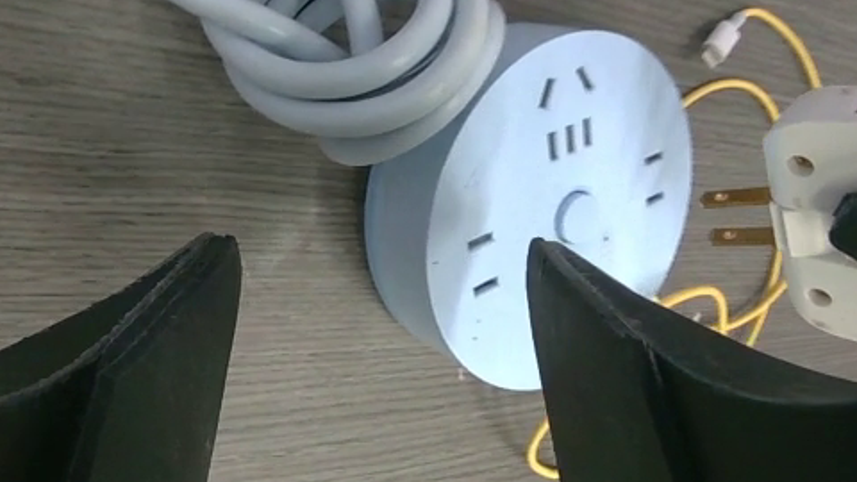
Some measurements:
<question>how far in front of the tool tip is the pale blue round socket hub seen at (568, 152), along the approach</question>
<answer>It's 38 millimeters.</answer>
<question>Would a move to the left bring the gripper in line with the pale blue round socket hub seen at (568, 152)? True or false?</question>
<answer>false</answer>
